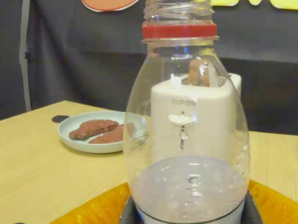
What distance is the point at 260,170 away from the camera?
37.0cm

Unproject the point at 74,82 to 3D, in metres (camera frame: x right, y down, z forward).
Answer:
(-0.301, -0.125, 0.922)

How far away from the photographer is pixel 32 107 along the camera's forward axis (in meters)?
1.08

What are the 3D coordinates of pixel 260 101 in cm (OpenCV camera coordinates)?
(29.4, -2.9, 58.9)

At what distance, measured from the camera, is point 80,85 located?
0.90m

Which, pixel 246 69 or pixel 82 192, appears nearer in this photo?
pixel 82 192

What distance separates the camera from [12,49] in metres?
0.92

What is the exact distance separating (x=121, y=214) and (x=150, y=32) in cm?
9.9

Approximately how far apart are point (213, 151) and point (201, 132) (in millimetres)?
11

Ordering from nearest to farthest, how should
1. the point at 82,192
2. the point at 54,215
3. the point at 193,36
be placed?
1. the point at 193,36
2. the point at 54,215
3. the point at 82,192

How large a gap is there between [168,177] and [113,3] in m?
0.82

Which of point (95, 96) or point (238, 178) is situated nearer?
point (238, 178)

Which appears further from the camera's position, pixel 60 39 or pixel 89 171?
pixel 60 39

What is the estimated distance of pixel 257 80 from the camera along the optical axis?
57.9 centimetres

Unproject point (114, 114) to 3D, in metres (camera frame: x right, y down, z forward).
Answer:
(-0.096, 0.009, 0.660)

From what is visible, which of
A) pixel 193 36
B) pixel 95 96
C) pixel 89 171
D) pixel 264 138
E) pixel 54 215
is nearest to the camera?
pixel 193 36

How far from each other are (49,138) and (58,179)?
0.637 feet

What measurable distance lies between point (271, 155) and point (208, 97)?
1.303 feet

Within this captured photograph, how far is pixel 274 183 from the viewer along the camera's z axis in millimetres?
327

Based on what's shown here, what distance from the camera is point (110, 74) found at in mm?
809

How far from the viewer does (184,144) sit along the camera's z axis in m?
0.09

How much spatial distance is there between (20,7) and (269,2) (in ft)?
3.36

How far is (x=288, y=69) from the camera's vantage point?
533mm
